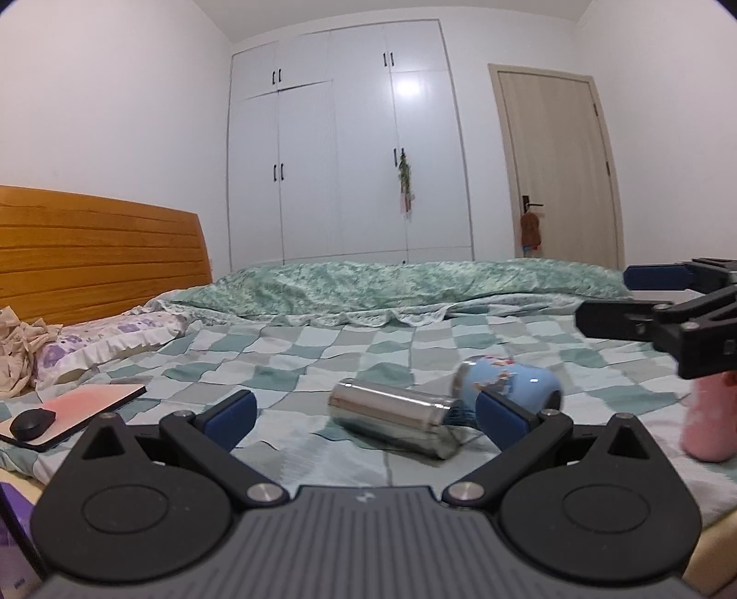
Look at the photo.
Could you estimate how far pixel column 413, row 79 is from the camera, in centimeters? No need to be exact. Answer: 209 centimeters
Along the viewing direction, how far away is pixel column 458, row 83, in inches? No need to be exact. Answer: 81 inches
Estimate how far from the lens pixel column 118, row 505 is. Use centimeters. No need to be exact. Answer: 4 centimeters
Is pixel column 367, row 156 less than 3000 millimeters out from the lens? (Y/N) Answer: Y
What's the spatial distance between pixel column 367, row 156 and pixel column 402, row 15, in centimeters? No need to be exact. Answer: 135 centimeters
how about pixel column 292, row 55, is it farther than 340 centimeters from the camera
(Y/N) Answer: N
